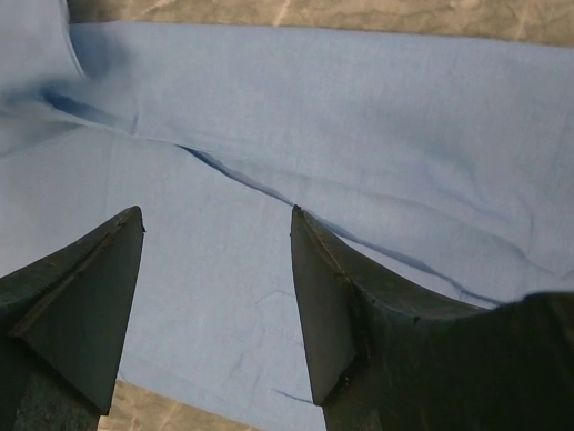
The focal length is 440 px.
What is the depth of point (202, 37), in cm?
28.7
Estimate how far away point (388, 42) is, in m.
0.246
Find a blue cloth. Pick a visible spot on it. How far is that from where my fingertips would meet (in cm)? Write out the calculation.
Where the fingertips would meet: at (214, 218), depth ≈ 14.9 cm
Blue cloth: at (19, 127), depth ≈ 35.5 cm
Forward = object depth − fingertip depth = 35.5 − 14.9 = 20.6 cm
Right of the fingertips ≈ -16.7 cm
Down from the fingertips ≈ -4.9 cm
Total distance = √(forward² + right² + down²) = √(20.6² + (-16.7)² + (-4.9)²) = 27.0 cm
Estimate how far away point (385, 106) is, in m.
0.250
